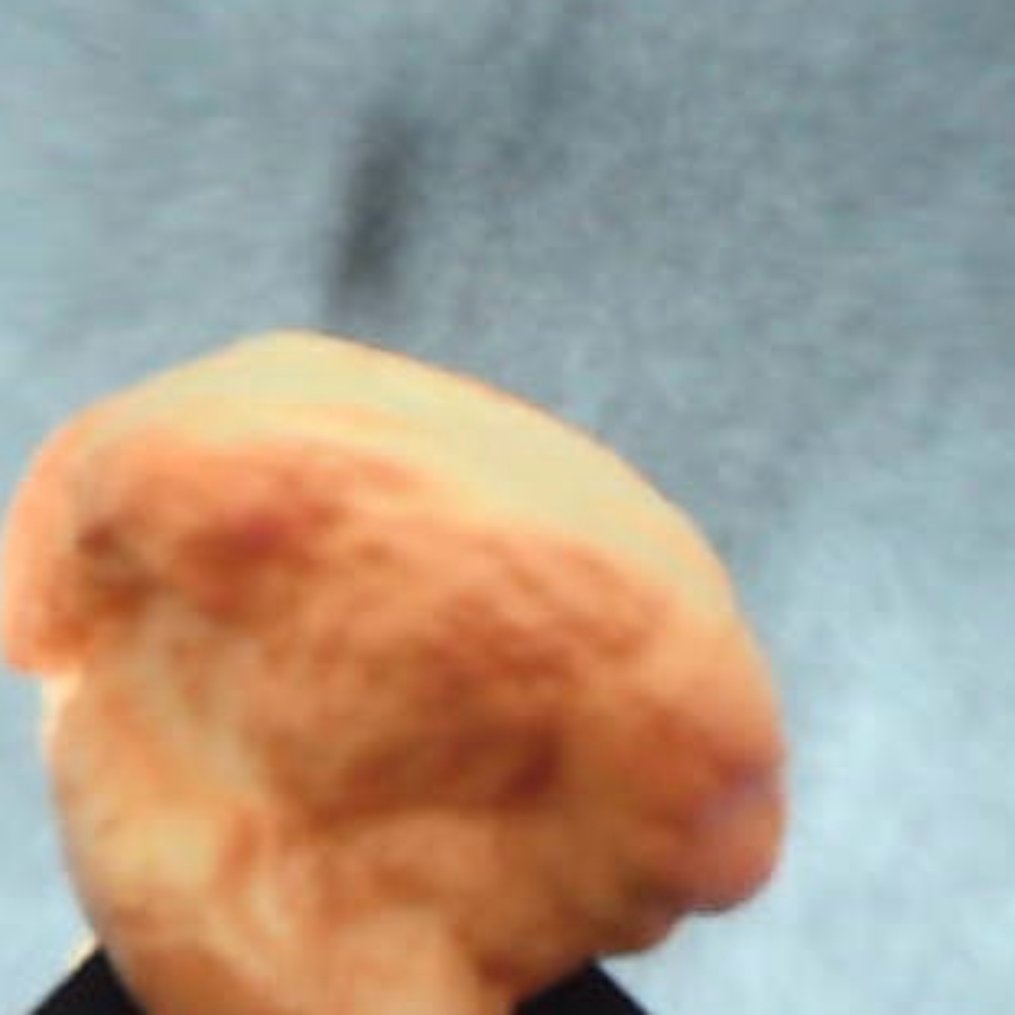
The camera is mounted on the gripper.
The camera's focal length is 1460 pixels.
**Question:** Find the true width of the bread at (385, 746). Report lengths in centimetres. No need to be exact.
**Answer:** 4 centimetres.

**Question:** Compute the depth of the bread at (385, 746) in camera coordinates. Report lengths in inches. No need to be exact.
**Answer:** 3 inches.

